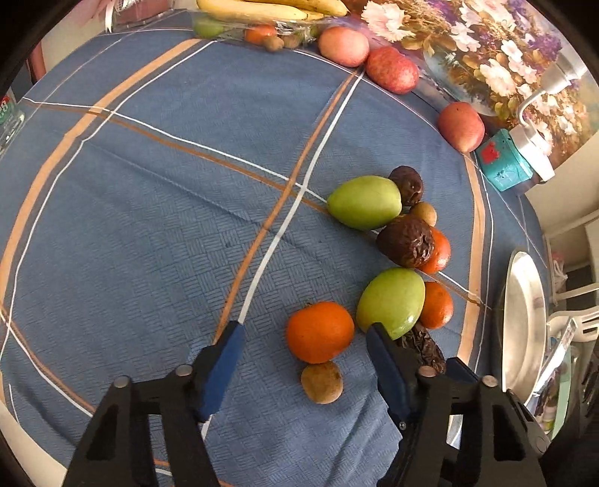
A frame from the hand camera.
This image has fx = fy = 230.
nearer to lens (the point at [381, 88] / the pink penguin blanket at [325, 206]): No pink penguin blanket in view
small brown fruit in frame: Yes
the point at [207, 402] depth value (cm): 6.2
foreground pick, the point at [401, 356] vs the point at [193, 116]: point at [401, 356]
